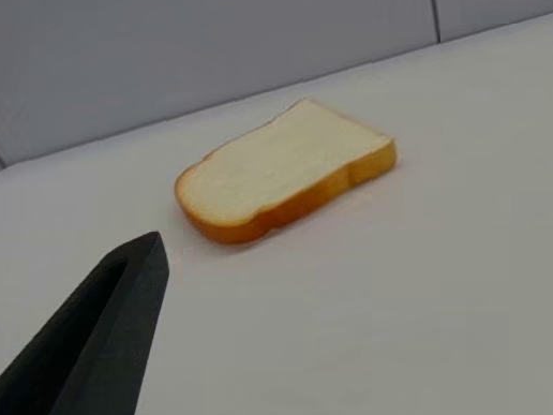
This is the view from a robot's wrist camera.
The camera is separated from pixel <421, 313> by fourteen inches.
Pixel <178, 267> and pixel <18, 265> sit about five inches from each other.
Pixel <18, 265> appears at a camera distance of twenty inches.
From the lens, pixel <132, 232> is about twenty inches away.
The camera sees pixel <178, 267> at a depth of eighteen inches.
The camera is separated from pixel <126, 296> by four inches.
